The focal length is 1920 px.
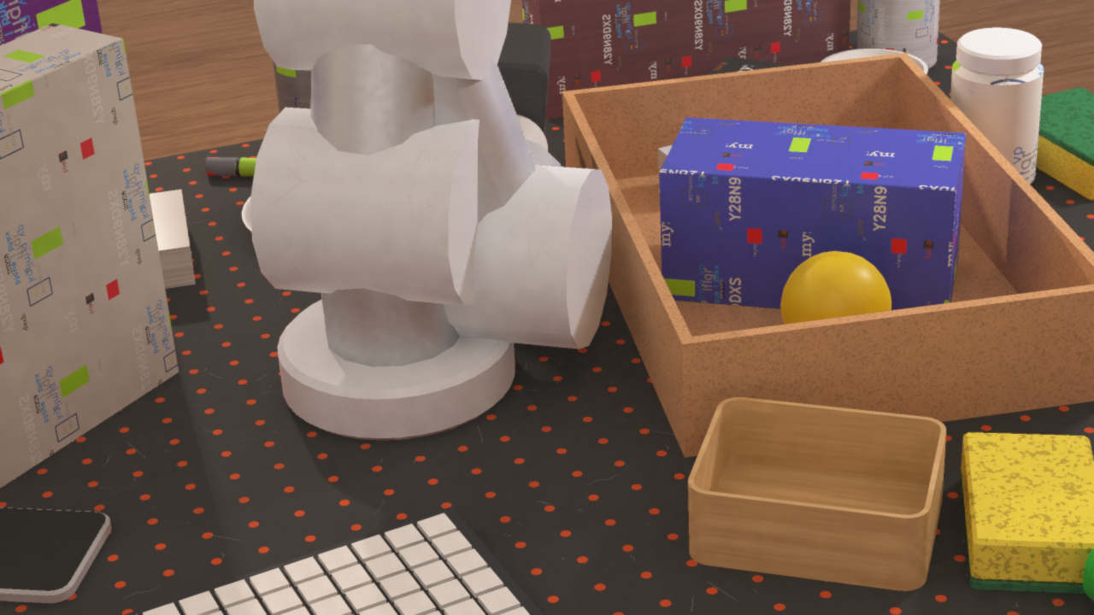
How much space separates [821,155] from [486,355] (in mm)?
259

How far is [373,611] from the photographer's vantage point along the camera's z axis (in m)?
0.966

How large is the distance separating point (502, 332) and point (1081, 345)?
0.339m

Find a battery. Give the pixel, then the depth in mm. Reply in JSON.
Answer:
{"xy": [230, 166], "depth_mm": 1470}

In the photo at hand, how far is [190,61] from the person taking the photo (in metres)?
3.387

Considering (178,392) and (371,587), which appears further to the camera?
(178,392)

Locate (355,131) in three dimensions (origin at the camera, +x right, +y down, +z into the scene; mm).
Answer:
(-109, -100, 1091)

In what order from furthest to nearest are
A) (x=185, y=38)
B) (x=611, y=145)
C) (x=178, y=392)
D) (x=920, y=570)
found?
(x=185, y=38), (x=611, y=145), (x=178, y=392), (x=920, y=570)

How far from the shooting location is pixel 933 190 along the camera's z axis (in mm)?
1178

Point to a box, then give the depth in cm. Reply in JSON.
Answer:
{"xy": [808, 207], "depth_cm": 120.6}

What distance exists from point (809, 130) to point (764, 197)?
80 mm

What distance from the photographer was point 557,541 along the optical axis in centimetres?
104.0

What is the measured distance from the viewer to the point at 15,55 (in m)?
1.095

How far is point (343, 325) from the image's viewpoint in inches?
44.87

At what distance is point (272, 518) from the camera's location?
1.072 metres

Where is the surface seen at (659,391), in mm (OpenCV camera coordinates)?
(68, 51, 1159)

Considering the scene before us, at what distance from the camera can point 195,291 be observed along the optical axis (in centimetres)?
131.5

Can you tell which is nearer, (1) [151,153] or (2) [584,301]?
(2) [584,301]

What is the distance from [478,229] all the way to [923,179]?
28.2 centimetres
